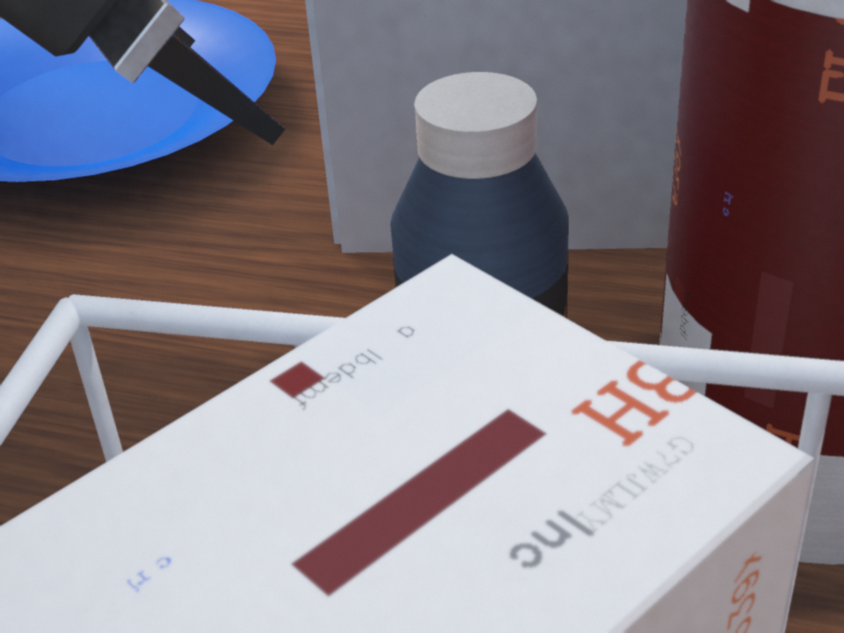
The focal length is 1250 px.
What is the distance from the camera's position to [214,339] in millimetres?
425

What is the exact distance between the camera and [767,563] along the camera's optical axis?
0.162 m

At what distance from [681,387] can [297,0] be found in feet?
1.670

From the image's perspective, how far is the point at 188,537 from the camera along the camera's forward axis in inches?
5.94

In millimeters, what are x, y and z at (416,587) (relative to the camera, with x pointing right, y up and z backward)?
(-1, -31, -143)

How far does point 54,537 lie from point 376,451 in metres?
0.041

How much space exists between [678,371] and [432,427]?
0.069 meters

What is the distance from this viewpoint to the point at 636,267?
44.4 cm

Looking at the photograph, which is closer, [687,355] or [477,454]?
[477,454]

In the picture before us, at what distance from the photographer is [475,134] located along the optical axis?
29.7 centimetres

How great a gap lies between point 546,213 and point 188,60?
9.5 centimetres

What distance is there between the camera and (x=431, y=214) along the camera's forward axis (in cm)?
31.3

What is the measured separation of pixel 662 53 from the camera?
40.5 cm

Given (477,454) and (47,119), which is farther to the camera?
(47,119)

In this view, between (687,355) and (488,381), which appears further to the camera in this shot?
(687,355)

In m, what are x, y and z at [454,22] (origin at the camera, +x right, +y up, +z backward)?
(0.011, 0.094, -0.402)

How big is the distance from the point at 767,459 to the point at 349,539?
0.053 meters

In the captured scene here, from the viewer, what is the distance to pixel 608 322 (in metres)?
0.421

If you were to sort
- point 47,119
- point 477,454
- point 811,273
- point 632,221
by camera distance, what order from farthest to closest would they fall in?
point 47,119
point 632,221
point 811,273
point 477,454

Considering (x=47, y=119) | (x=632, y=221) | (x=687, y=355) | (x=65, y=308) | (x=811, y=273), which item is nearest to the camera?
(x=687, y=355)

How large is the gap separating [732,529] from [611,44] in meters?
0.281

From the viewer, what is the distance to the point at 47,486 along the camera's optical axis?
374 millimetres

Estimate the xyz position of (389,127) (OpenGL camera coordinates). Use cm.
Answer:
(-1.1, 6.4, -42.7)
